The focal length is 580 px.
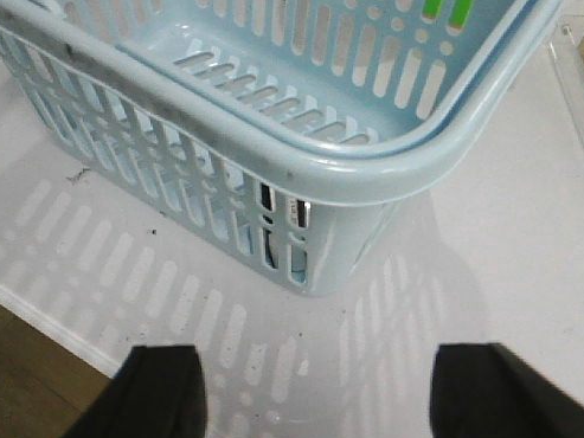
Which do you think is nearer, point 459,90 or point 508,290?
point 459,90

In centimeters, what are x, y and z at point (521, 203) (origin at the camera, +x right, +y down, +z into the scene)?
(17.4, -1.2, 43.9)

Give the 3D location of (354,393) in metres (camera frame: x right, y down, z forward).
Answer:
(0.039, 0.108, 0.358)

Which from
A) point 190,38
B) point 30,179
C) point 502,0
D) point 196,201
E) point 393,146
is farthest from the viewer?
point 190,38

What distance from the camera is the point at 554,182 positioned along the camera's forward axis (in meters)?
0.451

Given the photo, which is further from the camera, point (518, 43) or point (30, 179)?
point (30, 179)

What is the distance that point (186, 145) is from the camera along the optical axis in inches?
11.71

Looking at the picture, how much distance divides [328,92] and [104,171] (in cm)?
18.5

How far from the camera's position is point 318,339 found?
375 millimetres

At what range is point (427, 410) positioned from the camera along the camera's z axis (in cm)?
35.5

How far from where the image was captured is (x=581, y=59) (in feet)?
1.718

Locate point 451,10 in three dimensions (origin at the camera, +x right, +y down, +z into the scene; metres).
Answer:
(0.101, -0.131, 0.370)

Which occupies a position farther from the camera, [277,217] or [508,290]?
[508,290]

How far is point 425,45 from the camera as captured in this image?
0.396 m

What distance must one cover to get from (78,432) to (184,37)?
18.34 inches

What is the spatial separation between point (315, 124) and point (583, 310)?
0.235m

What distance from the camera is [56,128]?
1.352 feet

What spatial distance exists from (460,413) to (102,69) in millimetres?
204

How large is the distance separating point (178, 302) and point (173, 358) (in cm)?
28.6

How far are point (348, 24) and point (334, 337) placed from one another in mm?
228

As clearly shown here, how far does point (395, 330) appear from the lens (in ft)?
1.248

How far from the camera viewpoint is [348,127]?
463mm

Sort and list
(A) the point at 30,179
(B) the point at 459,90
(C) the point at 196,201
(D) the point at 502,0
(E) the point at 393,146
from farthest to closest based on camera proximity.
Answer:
(A) the point at 30,179
(C) the point at 196,201
(D) the point at 502,0
(B) the point at 459,90
(E) the point at 393,146
